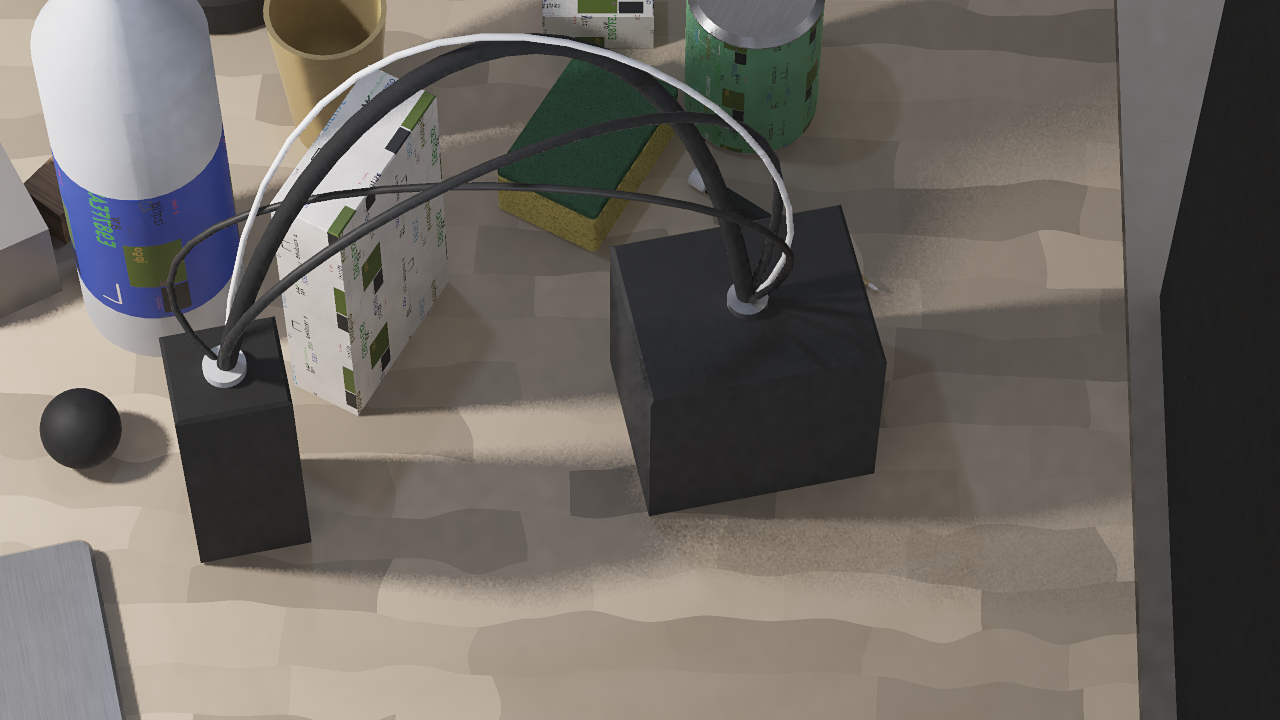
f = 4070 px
Question: If I'm looking through this camera, how far away is the can @ x=754, y=66?
(A) 7.1 ft (B) 3.9 ft
Answer: (A) 7.1 ft

Question: Estimate depth: the box @ x=602, y=21.
(A) 5.0 ft (B) 7.4 ft
Answer: (B) 7.4 ft

Question: Is pixel x=1103, y=448 less than 16 ft away from where the picture was taken?
(A) Yes (B) No
Answer: (A) Yes

Question: If I'm looking through this camera, how far away is the sponge @ x=584, y=159?
(A) 14.9 ft (B) 7.2 ft (C) 10.4 ft (D) 21.5 ft
Answer: (B) 7.2 ft

Question: Guess how far the cup @ x=322, y=51 is from the lens.
(A) 1.0 ft (B) 3.8 ft (C) 7.3 ft (D) 1.9 ft
Answer: (C) 7.3 ft

Question: From the camera, how far is pixel x=570, y=170?
(A) 31.3 ft (B) 15.0 ft (C) 7.2 ft (D) 65.3 ft
Answer: (C) 7.2 ft

Question: Give me the depth of pixel x=701, y=372.
(A) 1.4 ft (B) 2.4 ft (C) 4.0 ft (D) 6.7 ft
Answer: (D) 6.7 ft

